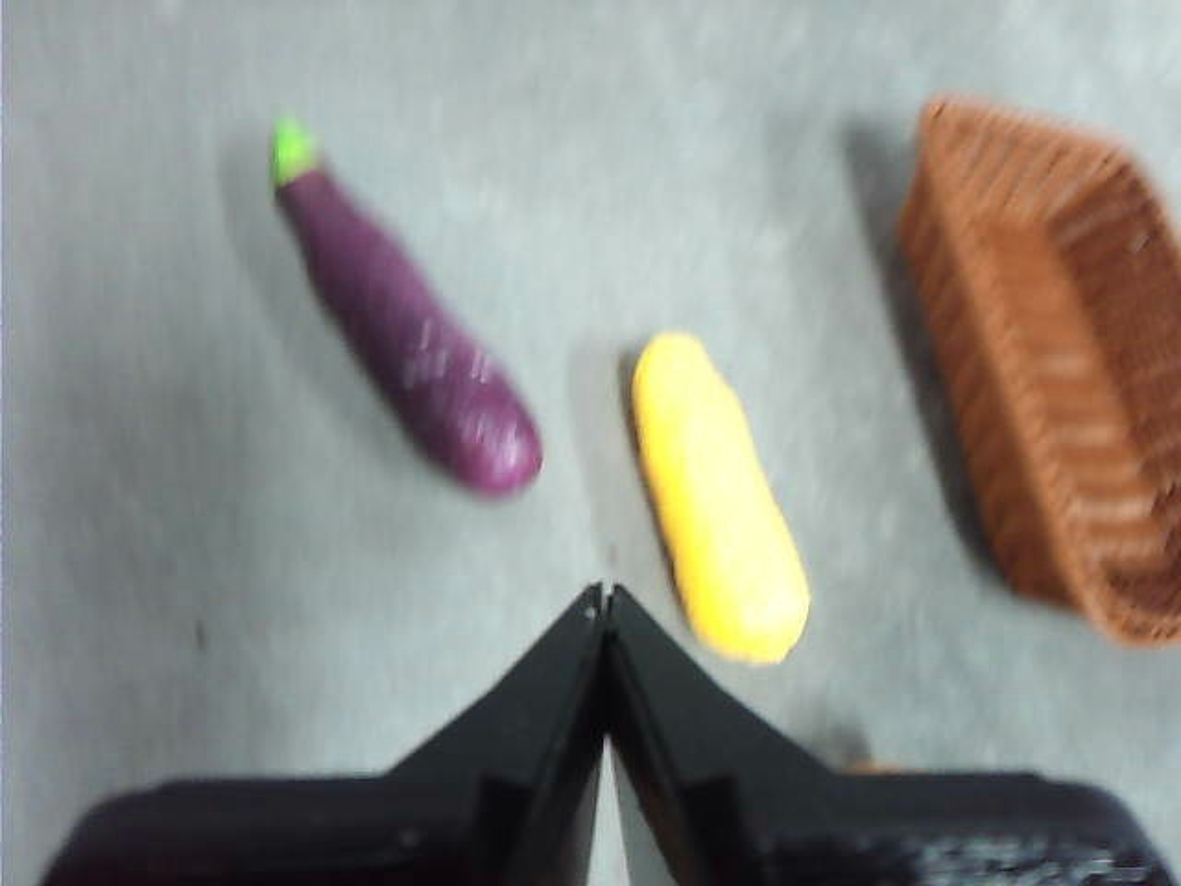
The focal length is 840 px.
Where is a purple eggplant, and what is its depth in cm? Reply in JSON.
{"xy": [445, 386], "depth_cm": 28.8}
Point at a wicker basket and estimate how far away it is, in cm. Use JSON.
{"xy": [1039, 244], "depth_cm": 52.3}
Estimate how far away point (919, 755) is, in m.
0.359
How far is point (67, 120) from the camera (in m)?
0.301
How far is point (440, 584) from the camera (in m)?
0.298
